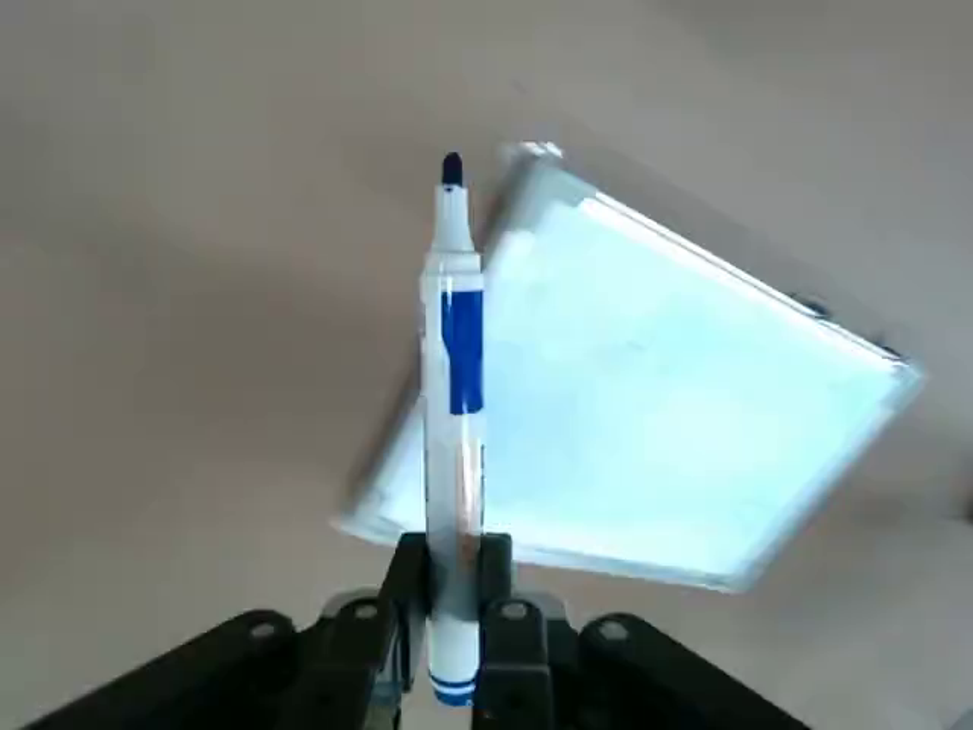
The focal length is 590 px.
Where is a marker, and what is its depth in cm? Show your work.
Pixel: (450, 285)
Opposite edges: (424, 428), (482, 428)
Span in the image = 482 - 424 = 58 px
Real span ≈ 1.3 cm
Distance = focal length * real span / span in the image = 590 * 1.3 / 58 = 13.2 cm
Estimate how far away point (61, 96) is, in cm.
27.2
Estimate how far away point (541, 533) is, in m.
0.513
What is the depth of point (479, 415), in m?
0.137
